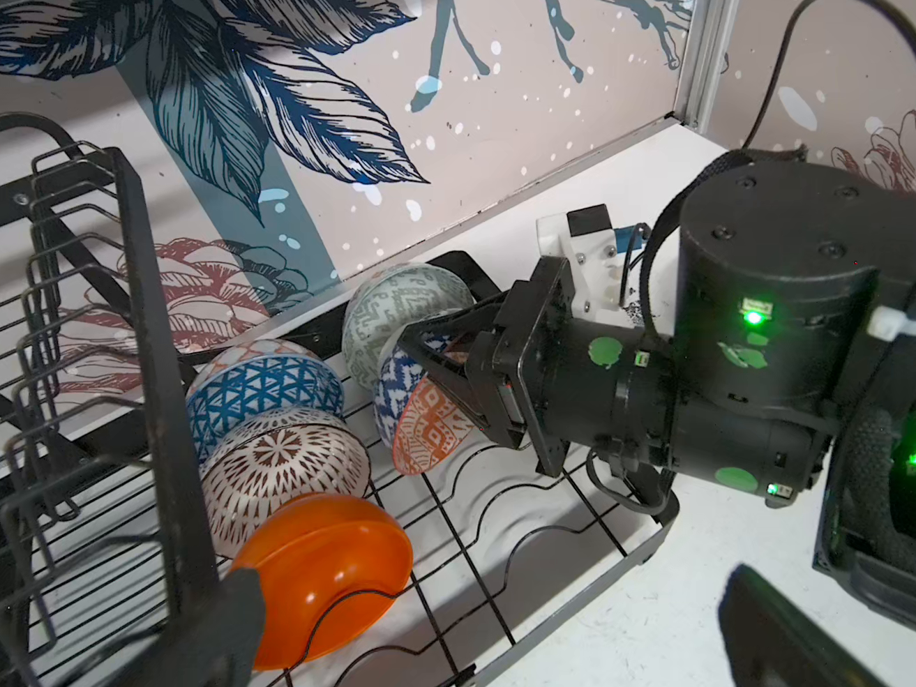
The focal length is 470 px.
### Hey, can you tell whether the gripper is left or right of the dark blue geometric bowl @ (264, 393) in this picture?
Right

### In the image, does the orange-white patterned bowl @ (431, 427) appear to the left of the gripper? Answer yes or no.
Yes

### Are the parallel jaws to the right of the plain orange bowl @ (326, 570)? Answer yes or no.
Yes

